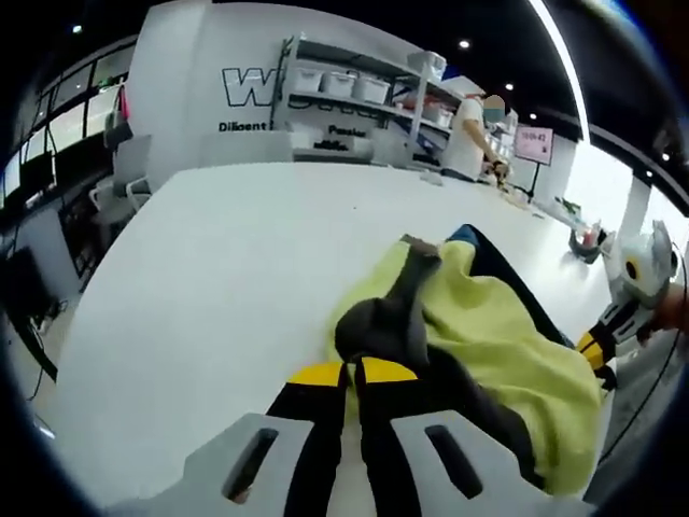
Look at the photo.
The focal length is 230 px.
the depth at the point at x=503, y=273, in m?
Looks like 0.238 m.
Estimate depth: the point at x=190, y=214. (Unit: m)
The camera is 0.348 m from the point at x=190, y=214.
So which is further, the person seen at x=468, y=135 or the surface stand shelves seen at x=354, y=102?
It's the surface stand shelves.
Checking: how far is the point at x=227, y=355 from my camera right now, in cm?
14.8 cm.
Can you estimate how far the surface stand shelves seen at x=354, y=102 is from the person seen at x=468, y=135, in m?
Estimated: 1.138 m.
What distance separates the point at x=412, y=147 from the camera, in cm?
Approximately 236.1 cm.
